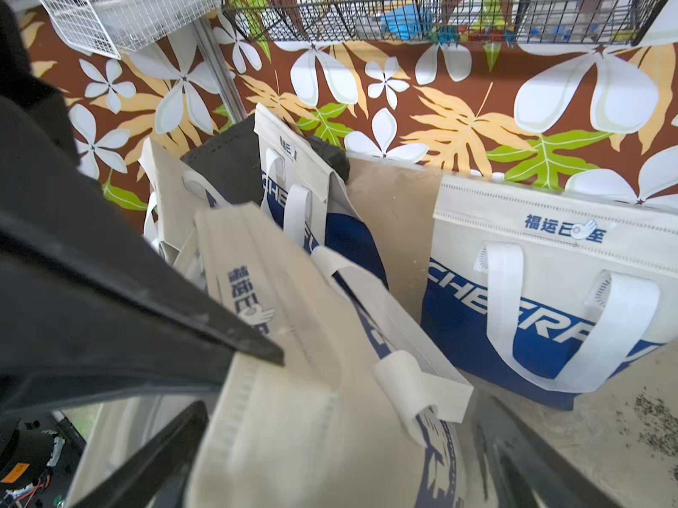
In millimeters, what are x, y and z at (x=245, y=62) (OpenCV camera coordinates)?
(-244, -467, 746)

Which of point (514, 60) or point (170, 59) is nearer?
point (514, 60)

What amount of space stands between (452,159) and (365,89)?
0.24 m

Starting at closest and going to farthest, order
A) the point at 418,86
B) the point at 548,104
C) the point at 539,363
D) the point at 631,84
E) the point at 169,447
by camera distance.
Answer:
the point at 169,447
the point at 539,363
the point at 631,84
the point at 548,104
the point at 418,86

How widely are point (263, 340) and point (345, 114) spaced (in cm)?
71.5

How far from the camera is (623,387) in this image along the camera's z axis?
34.4 centimetres

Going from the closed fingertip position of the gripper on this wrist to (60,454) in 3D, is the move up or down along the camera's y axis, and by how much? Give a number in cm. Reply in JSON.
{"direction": "down", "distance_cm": 22.0}

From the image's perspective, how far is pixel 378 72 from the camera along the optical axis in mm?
587

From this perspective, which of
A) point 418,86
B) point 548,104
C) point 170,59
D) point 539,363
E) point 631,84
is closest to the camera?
point 539,363

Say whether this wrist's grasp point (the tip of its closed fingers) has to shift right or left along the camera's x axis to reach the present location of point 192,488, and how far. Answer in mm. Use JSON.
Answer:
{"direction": "left", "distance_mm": 32}

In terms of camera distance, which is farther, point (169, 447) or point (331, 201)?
point (331, 201)

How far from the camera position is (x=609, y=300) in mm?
200

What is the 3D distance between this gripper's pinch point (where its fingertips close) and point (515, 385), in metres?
0.31

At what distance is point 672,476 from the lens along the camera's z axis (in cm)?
29.3

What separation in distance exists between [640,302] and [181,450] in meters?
0.27

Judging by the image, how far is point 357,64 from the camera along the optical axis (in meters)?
0.60

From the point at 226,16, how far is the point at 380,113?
41.6cm

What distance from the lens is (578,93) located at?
44.8 cm

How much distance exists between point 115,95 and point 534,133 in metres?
0.85

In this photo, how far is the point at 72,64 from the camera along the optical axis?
546 millimetres

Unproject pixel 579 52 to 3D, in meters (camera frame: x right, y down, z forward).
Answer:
(0.355, -0.278, 0.417)

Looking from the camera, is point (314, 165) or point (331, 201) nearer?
point (314, 165)

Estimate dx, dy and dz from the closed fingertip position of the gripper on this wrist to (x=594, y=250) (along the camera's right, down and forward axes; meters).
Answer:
(0.184, -0.053, 0.110)

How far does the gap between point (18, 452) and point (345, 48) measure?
2.639 ft

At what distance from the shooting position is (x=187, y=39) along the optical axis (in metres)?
0.71

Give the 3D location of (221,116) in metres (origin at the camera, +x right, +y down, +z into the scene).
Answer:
(-0.348, -0.381, 0.849)

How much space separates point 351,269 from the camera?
183 mm
